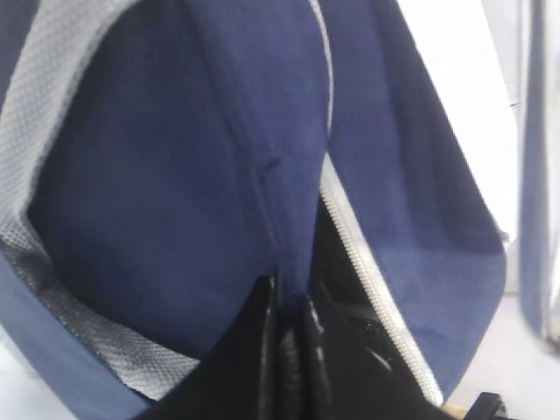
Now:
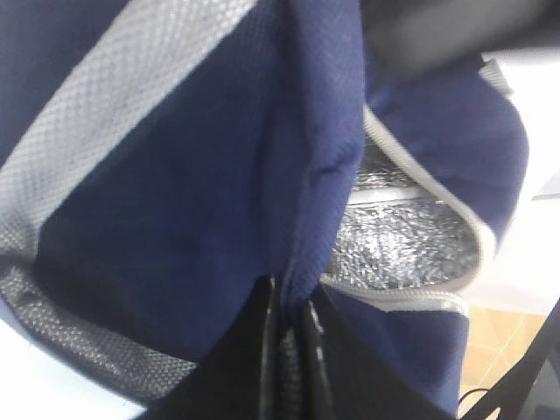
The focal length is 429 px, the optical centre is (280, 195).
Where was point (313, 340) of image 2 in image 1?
on the gripper
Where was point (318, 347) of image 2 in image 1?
on the gripper
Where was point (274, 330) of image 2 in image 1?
on the gripper
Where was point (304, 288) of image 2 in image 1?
on the gripper
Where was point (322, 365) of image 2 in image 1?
on the gripper
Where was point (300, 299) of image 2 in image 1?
on the gripper
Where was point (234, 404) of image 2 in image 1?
on the gripper
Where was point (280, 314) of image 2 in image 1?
on the gripper
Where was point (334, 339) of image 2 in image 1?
on the gripper
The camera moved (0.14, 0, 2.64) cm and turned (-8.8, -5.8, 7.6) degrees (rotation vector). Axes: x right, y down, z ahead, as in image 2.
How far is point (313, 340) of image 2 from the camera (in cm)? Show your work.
In image 1: it moves with the camera, so can't triangulate
Depth ≈ 8.5 cm
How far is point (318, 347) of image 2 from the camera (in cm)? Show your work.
In image 1: it moves with the camera, so can't triangulate
Depth ≈ 8.2 cm
